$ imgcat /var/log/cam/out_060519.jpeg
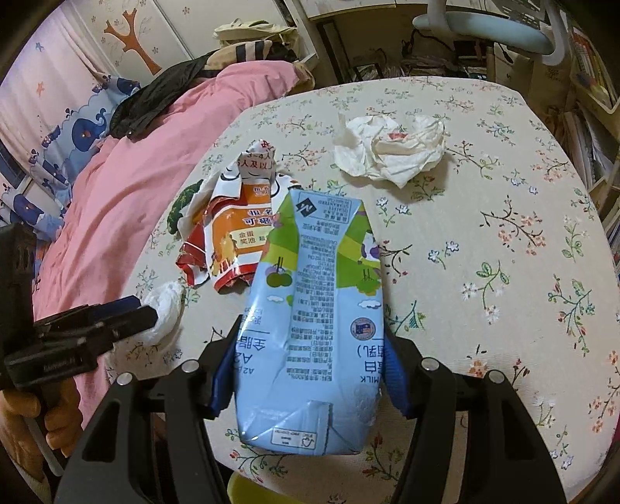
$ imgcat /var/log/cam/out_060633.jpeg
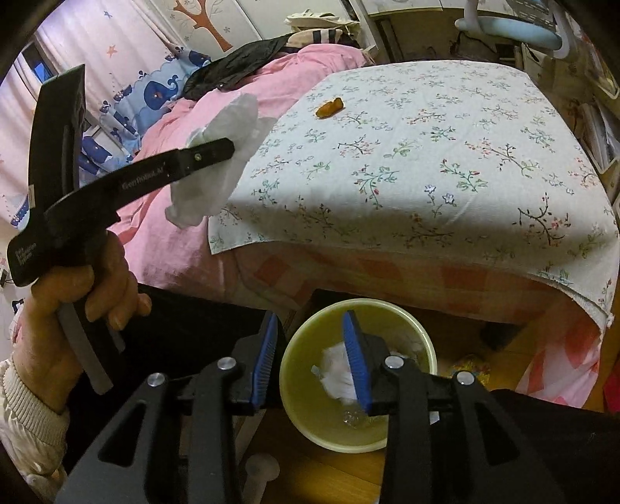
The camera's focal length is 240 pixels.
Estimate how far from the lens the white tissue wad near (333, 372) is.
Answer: about 40.0 centimeters
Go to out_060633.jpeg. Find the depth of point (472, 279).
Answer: about 23.0 centimeters
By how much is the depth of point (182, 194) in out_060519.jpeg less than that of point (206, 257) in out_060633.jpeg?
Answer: 9.7 centimeters
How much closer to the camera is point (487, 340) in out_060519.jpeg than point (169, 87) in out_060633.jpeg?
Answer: 96.6 centimeters
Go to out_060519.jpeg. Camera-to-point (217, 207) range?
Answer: about 19.5 centimeters
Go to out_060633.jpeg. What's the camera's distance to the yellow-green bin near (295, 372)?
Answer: about 34.2 centimeters
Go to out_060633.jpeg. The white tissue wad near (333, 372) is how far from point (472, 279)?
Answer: about 28.8 centimeters
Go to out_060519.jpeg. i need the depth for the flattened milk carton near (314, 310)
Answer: about 10.1 centimeters
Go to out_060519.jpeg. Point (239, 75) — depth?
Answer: about 48.6 centimeters
